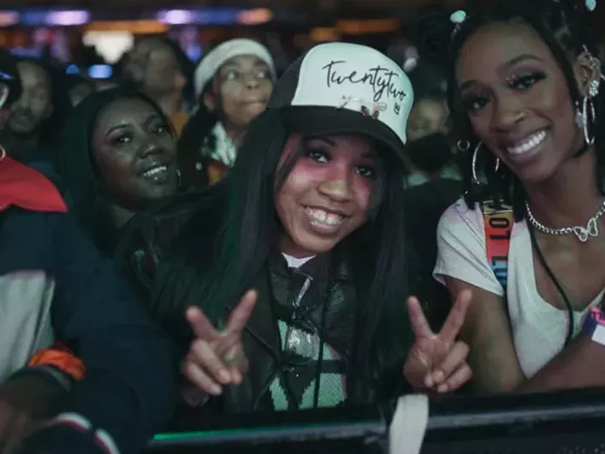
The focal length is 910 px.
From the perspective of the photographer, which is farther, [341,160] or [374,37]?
[374,37]

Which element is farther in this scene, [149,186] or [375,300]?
[149,186]

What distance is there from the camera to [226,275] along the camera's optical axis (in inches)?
81.5

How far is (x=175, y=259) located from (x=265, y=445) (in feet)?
2.98

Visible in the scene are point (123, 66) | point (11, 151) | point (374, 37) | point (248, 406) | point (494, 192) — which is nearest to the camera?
point (248, 406)

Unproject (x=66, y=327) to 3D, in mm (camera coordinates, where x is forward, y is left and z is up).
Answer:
(1665, 435, -186)

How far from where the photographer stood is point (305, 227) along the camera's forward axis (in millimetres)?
2047

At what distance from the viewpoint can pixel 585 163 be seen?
2236mm

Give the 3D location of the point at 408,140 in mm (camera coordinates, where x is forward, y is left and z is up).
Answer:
(4897, -564, 464)

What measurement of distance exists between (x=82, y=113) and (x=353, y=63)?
163cm

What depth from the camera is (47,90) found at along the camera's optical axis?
16.0 feet

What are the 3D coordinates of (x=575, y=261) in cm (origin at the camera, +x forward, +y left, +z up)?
(217, -63, -8)

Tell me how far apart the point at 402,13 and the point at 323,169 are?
63.3 ft

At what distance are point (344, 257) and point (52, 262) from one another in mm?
735

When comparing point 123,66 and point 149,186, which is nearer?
point 149,186

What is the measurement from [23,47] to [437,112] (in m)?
15.3

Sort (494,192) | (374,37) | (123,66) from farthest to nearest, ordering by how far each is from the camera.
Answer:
(374,37), (123,66), (494,192)

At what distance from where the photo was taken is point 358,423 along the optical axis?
1352 mm

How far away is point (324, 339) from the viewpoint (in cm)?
206

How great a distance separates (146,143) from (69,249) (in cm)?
165

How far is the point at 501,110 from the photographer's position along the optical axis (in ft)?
7.08

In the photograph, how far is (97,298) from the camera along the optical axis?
166 cm

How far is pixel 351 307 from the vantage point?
210 centimetres
